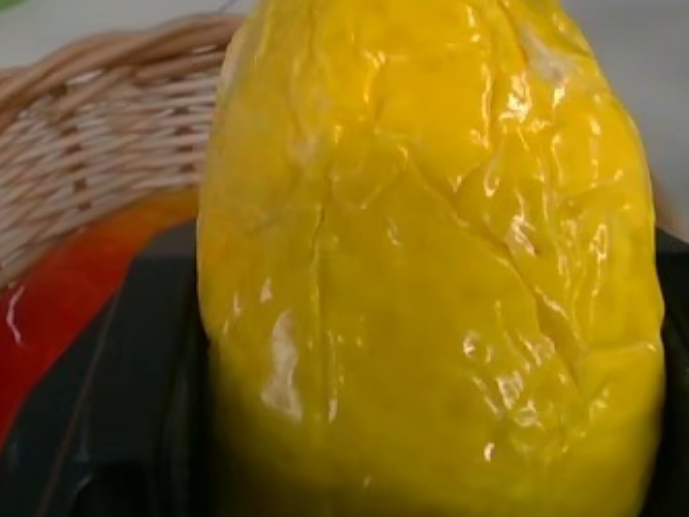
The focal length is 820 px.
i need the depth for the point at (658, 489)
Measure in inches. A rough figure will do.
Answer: 3 inches
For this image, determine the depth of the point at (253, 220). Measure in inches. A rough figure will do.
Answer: 3 inches
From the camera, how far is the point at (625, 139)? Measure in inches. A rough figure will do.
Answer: 3 inches
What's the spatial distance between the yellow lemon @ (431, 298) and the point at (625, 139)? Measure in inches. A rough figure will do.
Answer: 1 inch
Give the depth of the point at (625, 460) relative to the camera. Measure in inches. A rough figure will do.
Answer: 3 inches
